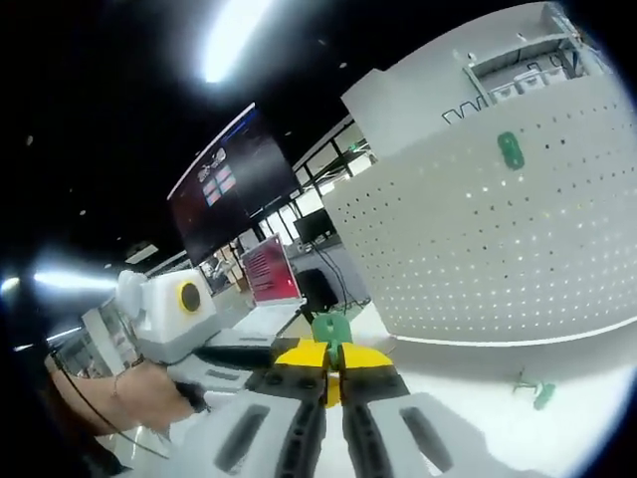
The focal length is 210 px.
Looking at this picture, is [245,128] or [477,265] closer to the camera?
[477,265]

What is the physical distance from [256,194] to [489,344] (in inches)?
27.69

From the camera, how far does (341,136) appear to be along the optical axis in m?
3.690

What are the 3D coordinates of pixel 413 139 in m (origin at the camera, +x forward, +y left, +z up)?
(2.313, -1.052, 1.339)

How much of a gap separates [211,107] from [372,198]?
246.9 cm

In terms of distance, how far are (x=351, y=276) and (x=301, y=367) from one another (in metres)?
2.541

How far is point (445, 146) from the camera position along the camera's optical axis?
217mm

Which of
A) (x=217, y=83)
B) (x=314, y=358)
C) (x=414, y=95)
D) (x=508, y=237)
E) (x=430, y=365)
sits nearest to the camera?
(x=314, y=358)

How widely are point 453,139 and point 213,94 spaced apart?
7.912 feet

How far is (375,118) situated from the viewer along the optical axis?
2.463 m

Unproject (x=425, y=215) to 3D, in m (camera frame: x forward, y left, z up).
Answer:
(0.284, -0.137, 0.042)

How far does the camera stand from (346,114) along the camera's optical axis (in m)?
3.233

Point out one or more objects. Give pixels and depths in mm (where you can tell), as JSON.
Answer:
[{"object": "thin wire", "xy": [529, 386]}, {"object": "white pegboard mounting plate", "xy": [498, 239], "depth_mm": 215}]

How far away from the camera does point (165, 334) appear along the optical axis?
0.329 ft

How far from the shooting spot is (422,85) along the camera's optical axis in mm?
1879

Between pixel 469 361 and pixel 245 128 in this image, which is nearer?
pixel 469 361

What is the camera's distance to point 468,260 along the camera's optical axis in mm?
261

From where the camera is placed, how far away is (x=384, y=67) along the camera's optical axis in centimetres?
201.3
